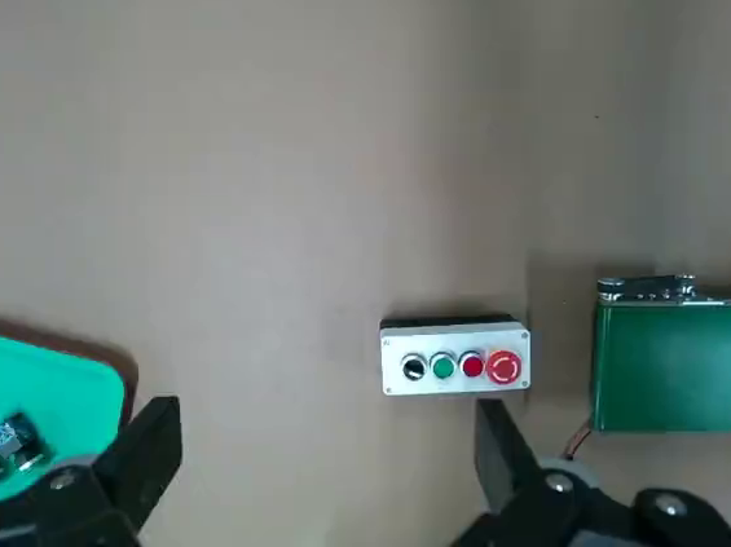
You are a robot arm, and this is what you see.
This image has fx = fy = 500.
1. Is the control box at (480, 353) still farther away than 6 inches along the line the tool tip is pointing?
yes
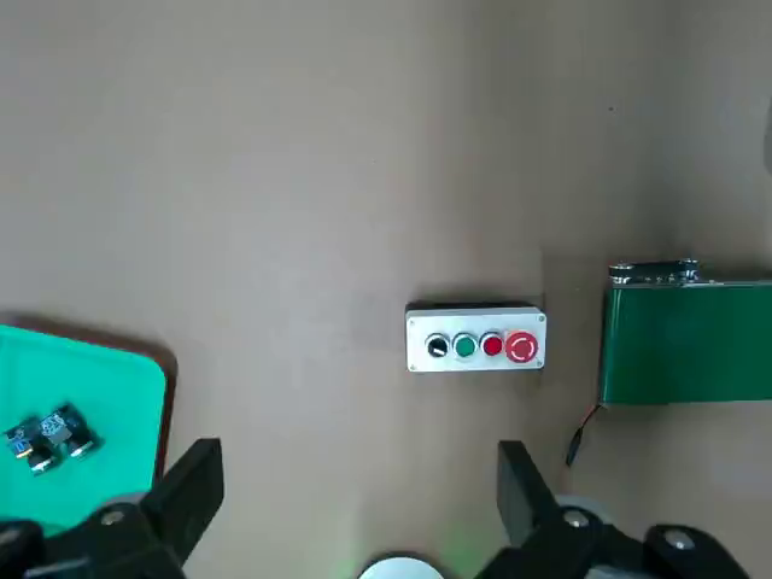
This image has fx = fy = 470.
2. Is the control box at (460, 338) still farther away than 9 inches along the line the tool tip is pointing?
yes
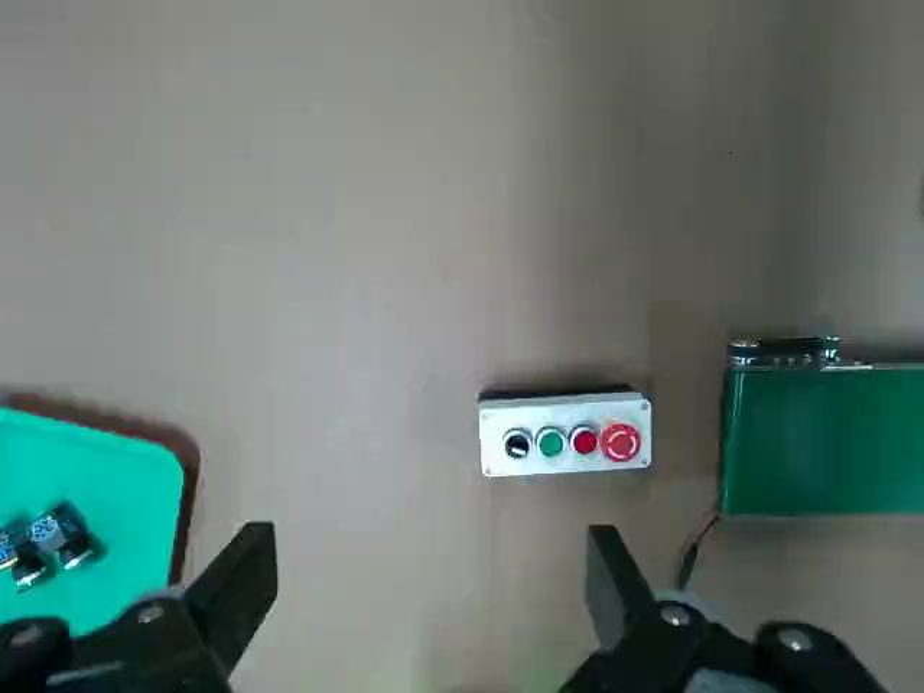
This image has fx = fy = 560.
3. Is the control box at (540, 433) still farther away than 30 inches along the line the tool tip is pointing?
no
